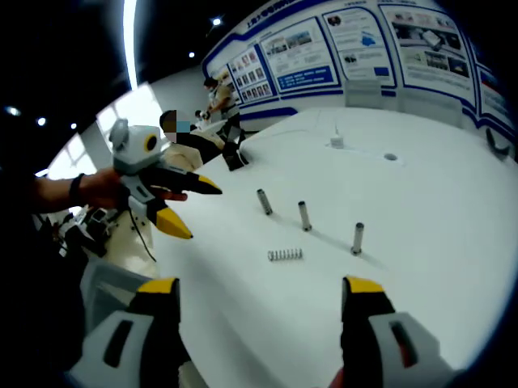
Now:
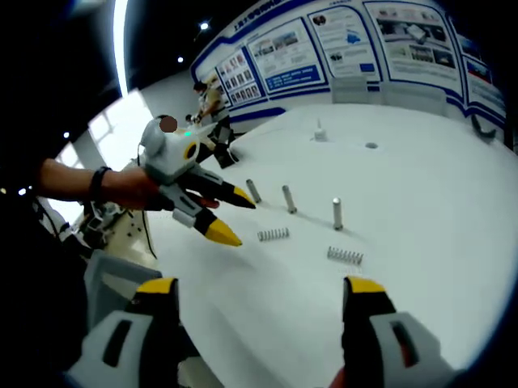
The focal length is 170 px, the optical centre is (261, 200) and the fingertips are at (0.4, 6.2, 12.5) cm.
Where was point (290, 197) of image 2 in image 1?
[305, 213]
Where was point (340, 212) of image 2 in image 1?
[361, 237]
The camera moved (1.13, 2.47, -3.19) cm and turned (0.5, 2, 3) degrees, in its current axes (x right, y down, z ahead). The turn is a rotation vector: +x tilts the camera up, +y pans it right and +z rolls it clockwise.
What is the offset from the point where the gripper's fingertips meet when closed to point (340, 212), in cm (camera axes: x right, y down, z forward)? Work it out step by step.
In image 1: (361, 237)
Lens distortion: too large to triangulate
Depth ~ 22.6 cm
Right of the camera ~ 11.3 cm
Down from the camera ~ 1.8 cm
From the fingertips = (right, down, depth) - fingertips = (11.3, 1.8, 22.6) - (0.4, 6.2, 12.5) = (10.9, -4.4, 10.1) cm
Would closing now pinch that exact spot? no
